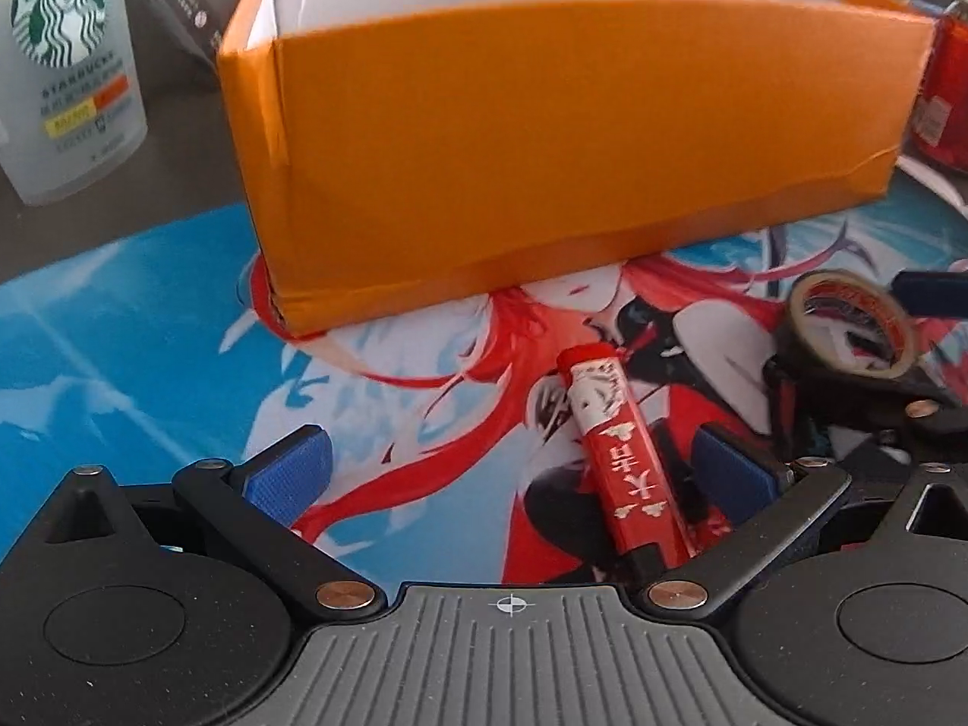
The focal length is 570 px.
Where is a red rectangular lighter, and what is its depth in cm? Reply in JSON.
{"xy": [619, 465], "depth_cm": 14.4}
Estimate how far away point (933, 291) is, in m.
0.174
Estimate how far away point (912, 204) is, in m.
0.259
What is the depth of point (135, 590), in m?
0.052
